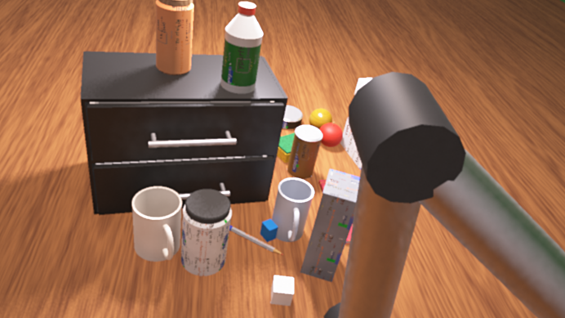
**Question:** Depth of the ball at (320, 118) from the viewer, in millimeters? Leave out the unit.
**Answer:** 1284

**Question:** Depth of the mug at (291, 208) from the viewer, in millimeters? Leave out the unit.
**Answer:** 905

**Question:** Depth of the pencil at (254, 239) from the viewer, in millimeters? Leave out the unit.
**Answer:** 936

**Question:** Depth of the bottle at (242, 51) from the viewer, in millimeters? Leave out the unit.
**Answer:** 829

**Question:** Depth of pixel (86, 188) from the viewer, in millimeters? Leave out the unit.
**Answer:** 991

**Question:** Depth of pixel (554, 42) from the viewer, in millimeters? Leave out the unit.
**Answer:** 2418

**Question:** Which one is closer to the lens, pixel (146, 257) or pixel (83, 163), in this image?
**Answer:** pixel (146, 257)

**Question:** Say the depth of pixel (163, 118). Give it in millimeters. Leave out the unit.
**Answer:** 831

